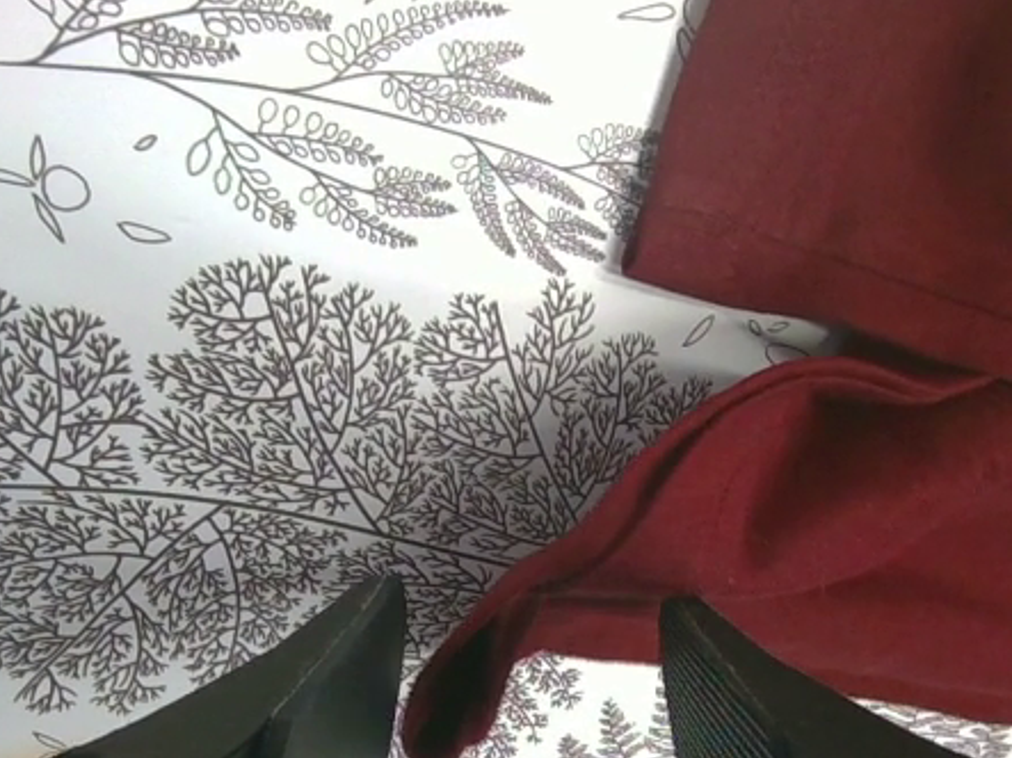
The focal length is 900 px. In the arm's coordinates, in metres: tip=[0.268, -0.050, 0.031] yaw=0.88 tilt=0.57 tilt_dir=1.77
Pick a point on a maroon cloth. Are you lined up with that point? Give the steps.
Maroon cloth: pixel (985, 151)
Going straight down, the gripper lands at: (487, 549)
Gap right in the image: about 0.084 m
Gap up in the image: about 0.068 m
Image right, in the arm's axes = (cos(yaw), sin(yaw)) = (cos(0.88), sin(0.88)) = (0.637, 0.771)
Image up, in the arm's axes = (-sin(yaw), cos(yaw)) = (-0.771, 0.637)
Move = gap right * image right + gap up * image up = 0.084 * (0.637, 0.771) + 0.068 * (-0.771, 0.637) = (0.001, 0.108) m
New position = tip + move = (0.268, -0.050) + (0.001, 0.108) = (0.269, 0.058) m
Distance to move = sqrt(0.001^2 + 0.108^2) = 0.108 m
Lined up (within 0.02 m)? 0.108 >= 0.02, so no
